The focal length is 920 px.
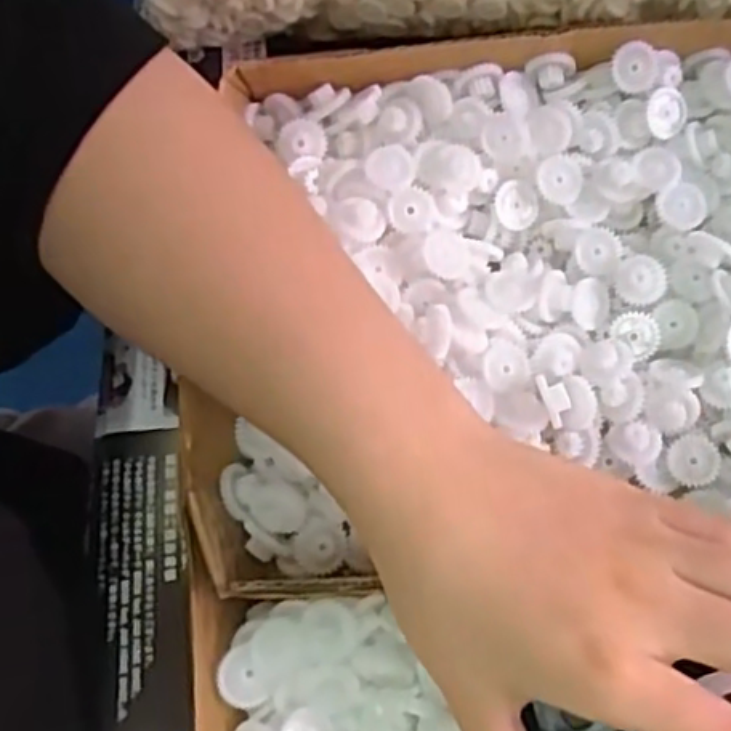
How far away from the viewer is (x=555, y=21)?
0.360m

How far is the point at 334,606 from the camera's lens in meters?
0.321

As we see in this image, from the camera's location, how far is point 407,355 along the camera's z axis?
0.940 feet

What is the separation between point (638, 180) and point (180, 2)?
199mm

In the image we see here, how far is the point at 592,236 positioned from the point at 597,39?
0.259 ft

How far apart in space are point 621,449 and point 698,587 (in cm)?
8.1

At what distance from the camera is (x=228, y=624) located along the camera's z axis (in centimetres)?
33.8

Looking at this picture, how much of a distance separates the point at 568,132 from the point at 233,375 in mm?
167

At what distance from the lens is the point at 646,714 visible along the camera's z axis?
261 millimetres

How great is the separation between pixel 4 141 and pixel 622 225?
0.231 metres

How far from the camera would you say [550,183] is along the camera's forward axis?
14.18 inches

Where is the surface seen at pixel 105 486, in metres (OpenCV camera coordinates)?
(-0.102, 0.047, 0.384)

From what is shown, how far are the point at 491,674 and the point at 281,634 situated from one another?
7.8 cm

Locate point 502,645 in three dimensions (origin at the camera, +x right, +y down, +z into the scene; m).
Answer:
(0.042, 0.083, 0.277)

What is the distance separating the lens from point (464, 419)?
28.3 cm

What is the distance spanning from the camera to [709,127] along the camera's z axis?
357 mm

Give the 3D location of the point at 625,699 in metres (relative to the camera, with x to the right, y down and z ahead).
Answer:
(0.075, 0.095, 0.261)

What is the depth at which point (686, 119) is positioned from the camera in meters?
0.355
